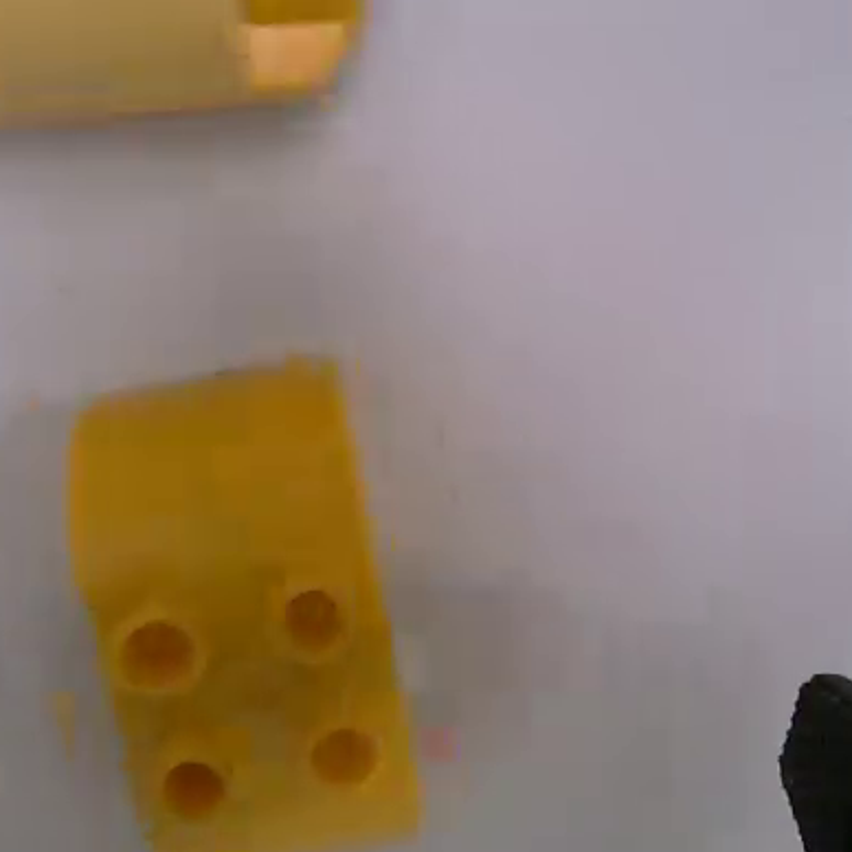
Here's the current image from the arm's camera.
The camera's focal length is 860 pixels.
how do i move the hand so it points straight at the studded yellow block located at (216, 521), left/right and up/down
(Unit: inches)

left 0.7 inches; up 1.0 inches

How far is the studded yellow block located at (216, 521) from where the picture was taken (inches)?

3.5 inches

